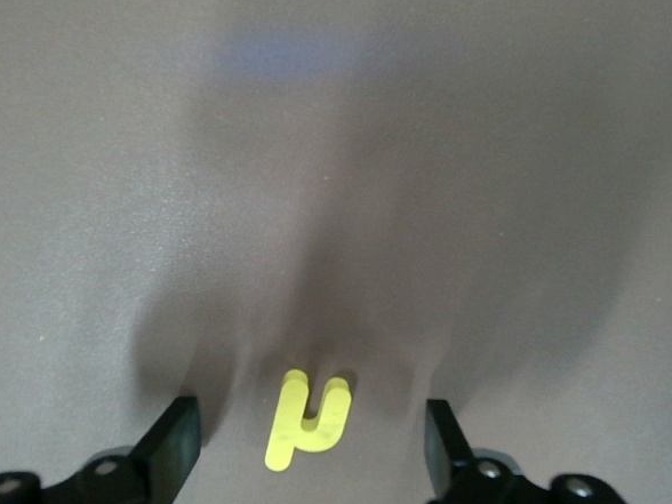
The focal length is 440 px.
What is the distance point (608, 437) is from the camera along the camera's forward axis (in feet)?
0.533

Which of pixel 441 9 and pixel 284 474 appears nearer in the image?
pixel 441 9

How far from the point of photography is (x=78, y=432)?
14.8 cm

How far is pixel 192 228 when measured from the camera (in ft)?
0.452

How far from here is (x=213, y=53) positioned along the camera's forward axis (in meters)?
0.129

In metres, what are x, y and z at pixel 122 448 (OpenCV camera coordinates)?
(-0.072, 0.066, 0.149)

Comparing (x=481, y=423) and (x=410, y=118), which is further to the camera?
(x=481, y=423)

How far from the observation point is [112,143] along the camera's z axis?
131 millimetres

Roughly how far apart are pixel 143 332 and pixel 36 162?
0.195ft

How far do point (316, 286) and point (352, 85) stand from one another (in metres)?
0.063

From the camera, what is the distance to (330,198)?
139mm

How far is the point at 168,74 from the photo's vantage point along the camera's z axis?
0.129m

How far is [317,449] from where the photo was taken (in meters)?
0.147

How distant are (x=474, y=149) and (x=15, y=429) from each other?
0.175 metres

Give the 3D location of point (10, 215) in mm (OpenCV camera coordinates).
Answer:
(-97, -11, 133)

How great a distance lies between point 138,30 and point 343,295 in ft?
0.324

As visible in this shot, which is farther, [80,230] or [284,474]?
[284,474]

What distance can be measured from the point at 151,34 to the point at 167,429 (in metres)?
0.114

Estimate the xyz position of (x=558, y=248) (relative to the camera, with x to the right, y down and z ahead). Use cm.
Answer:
(7.5, -0.1, 14.7)

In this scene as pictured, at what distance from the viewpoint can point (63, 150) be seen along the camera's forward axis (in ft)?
0.429

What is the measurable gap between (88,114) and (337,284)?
9.0 cm
